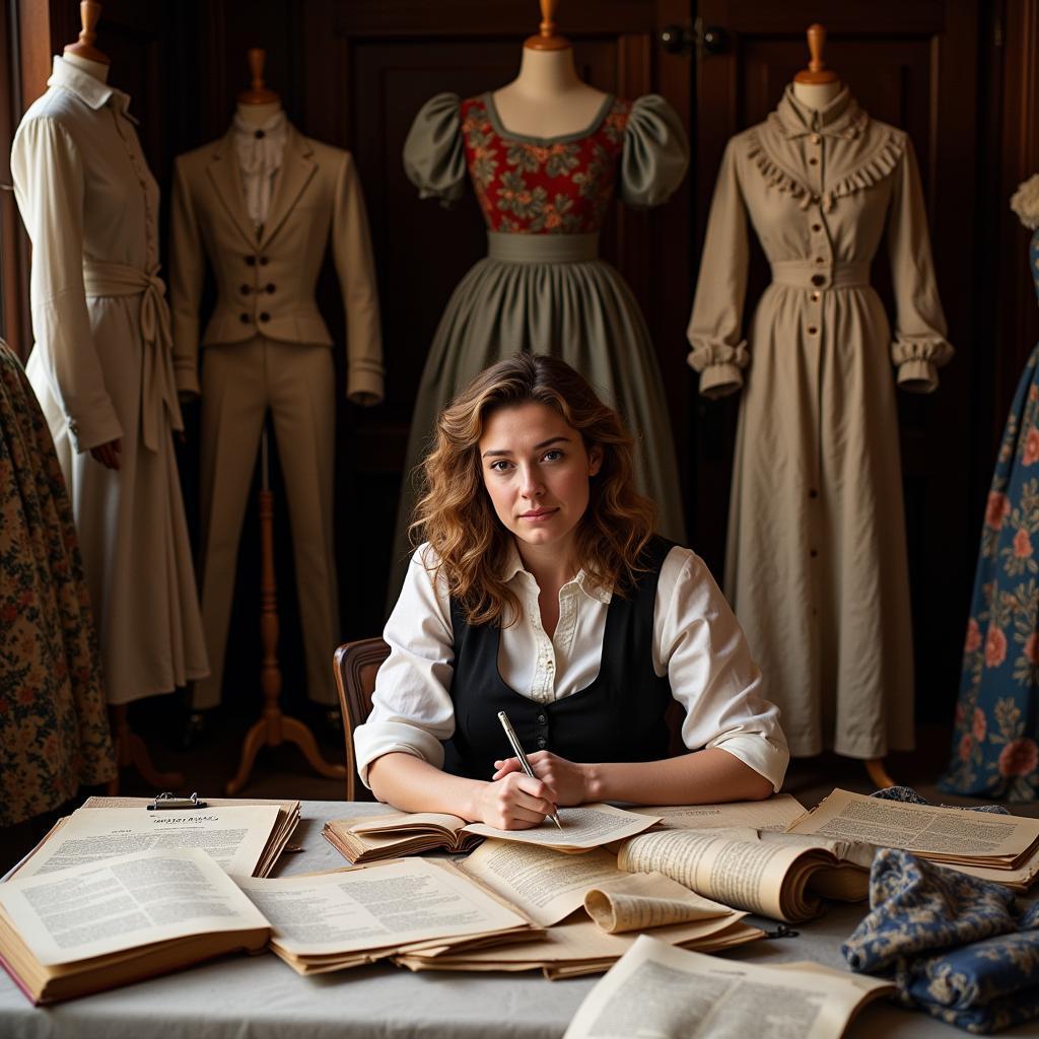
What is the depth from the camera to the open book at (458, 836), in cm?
150.0
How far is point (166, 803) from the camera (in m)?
1.57
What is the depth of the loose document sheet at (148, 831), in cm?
151.5
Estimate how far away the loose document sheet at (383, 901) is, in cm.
129.4
